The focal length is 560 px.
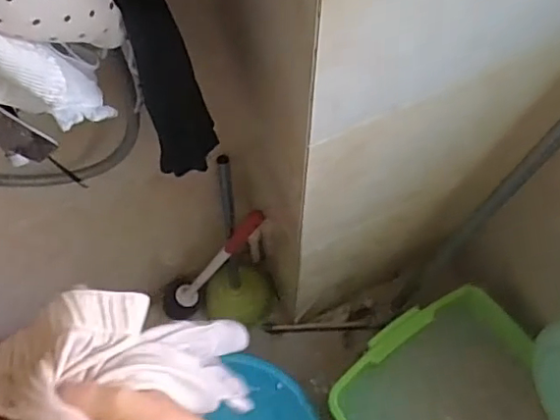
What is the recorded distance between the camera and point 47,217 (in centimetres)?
80.5

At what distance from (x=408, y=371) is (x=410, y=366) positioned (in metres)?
0.011

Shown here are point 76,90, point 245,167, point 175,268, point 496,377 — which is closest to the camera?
point 76,90

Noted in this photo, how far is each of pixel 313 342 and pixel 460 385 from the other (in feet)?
1.417

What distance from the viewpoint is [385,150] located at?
21.22 inches

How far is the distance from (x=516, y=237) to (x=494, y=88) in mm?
723

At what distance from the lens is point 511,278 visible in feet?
4.146

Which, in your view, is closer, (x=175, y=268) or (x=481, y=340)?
(x=481, y=340)

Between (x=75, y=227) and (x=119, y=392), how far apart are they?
614 mm

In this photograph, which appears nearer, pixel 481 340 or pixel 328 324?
pixel 481 340

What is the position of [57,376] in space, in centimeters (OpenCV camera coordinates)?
(-12.9, 9.7, 32.5)

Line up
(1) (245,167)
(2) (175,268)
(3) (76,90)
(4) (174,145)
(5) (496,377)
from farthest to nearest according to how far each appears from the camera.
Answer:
(2) (175,268) → (5) (496,377) → (1) (245,167) → (4) (174,145) → (3) (76,90)

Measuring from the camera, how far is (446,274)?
5.234ft

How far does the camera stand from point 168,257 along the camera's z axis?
131.1cm

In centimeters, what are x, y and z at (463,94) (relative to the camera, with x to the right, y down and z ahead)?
(17.0, -10.7, 52.0)

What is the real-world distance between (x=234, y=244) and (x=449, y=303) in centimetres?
44.3

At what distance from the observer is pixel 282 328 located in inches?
57.26

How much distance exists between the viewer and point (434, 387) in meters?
1.113

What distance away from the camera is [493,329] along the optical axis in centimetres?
109.3

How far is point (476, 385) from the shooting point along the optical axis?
43.14 inches

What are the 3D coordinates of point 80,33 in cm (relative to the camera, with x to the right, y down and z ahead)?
(-11.7, -10.3, 32.9)

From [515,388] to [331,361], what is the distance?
0.474 metres

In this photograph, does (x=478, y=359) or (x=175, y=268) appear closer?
(x=478, y=359)
